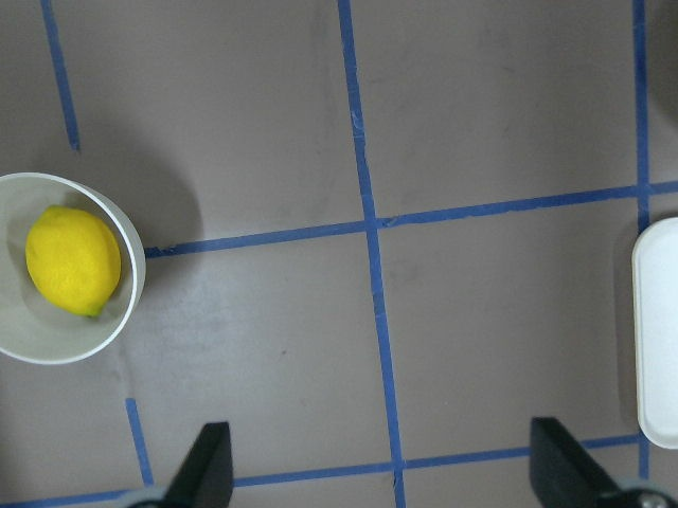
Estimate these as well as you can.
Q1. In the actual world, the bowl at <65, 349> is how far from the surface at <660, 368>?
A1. 52.2 centimetres or so.

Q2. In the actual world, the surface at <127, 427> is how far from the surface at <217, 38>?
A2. 36.5 centimetres or so.

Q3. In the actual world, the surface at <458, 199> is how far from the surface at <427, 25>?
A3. 14.4 centimetres or so.

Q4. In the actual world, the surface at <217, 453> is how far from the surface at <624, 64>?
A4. 43.4 centimetres or so.

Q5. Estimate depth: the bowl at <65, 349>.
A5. 40.1 centimetres, roughly.

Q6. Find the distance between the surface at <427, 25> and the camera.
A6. Somewhere near 39.9 centimetres.

